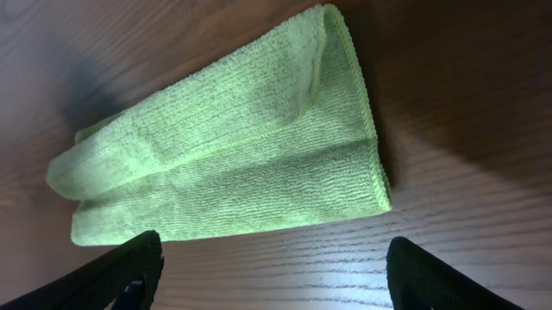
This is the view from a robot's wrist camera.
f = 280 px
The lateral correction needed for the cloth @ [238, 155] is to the left.
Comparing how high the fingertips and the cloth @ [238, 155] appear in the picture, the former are lower.
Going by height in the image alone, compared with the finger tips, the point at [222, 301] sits lower.
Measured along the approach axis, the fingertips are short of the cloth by 9.4 cm.
